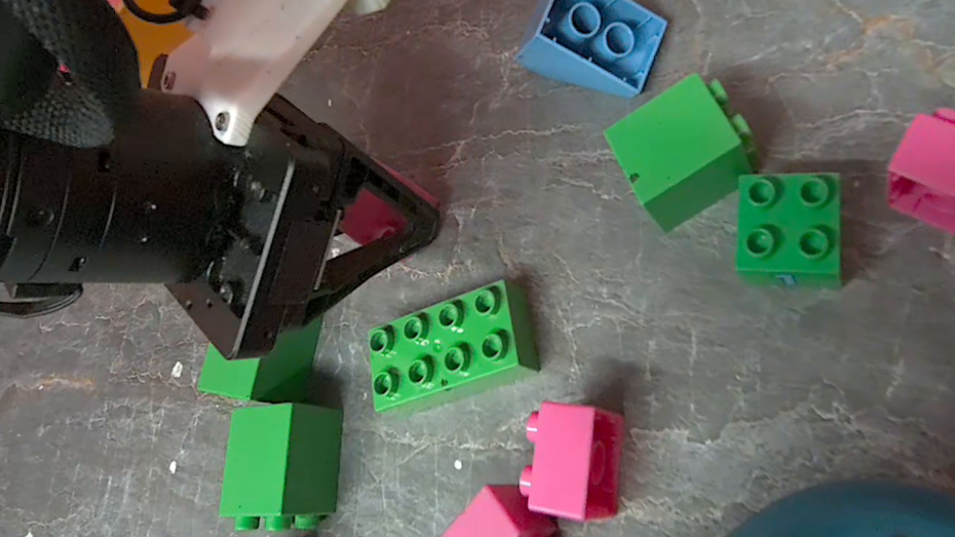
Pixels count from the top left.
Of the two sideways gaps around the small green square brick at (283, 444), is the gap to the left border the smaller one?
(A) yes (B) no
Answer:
A
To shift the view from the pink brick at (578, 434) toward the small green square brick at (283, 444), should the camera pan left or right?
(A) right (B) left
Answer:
B
